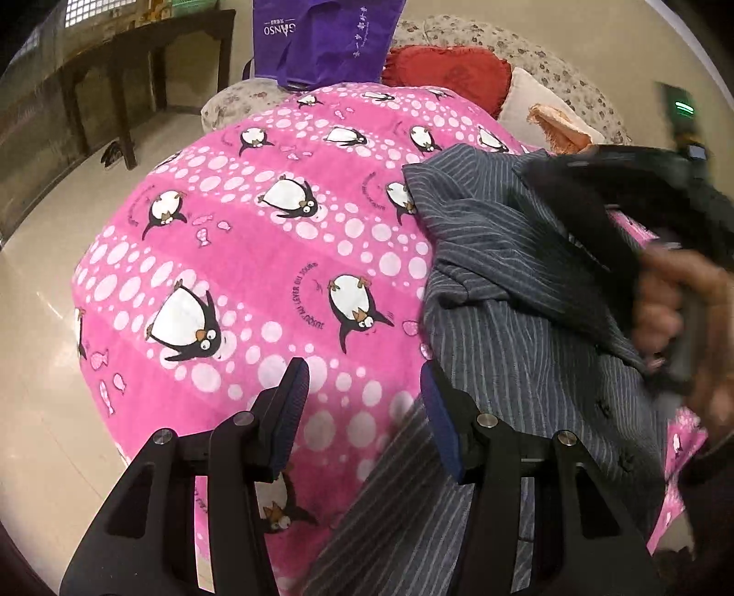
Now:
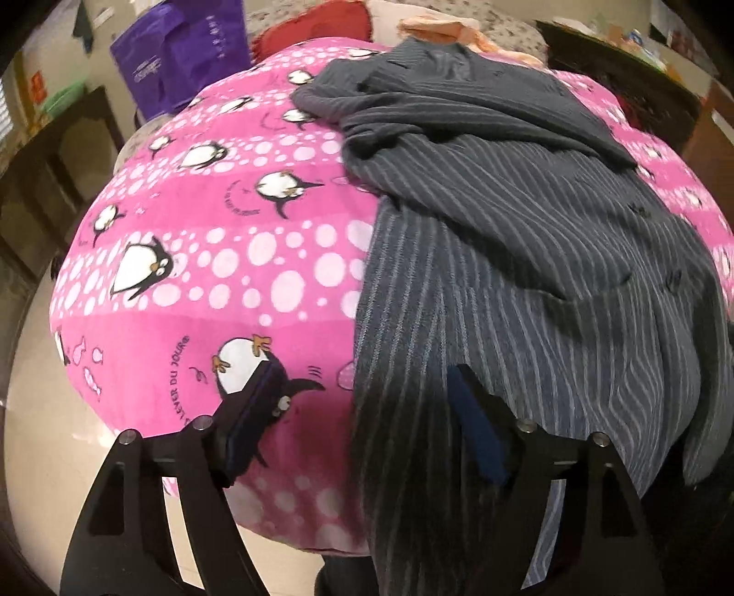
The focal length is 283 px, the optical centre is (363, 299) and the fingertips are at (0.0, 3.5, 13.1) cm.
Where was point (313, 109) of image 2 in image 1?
[418, 206]
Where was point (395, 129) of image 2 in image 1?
[487, 294]
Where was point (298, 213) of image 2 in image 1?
[358, 351]
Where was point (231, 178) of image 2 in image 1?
[309, 255]
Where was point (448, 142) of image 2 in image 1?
[523, 320]
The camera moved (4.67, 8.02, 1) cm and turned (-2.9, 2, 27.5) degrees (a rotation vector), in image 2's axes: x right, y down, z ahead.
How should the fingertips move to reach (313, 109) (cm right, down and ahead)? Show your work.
Same point in image 1: (418, 206)
Lens distortion: too large to triangulate
Depth by eye ≈ 24.1 cm
Right of the camera ≈ -5.1 cm
Down from the camera ≈ -19.6 cm
From the fingertips = (right, down, depth) − fingertips = (-5.1, -19.6, 24.1) − (0.0, 3.5, 13.1) = (-5.1, -23.1, 11.0) cm
Between the fingers? no
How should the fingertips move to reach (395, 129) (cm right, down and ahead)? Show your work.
Same point in image 1: (487, 294)
Lens distortion: too large to triangulate
Depth by eye ≈ 20.2 cm
Right of the camera ≈ 2.7 cm
Down from the camera ≈ -14.1 cm
From the fingertips = (right, down, depth) − fingertips = (2.7, -14.1, 20.2) − (0.0, 3.5, 13.1) = (2.7, -17.6, 7.1) cm
Between the fingers? no
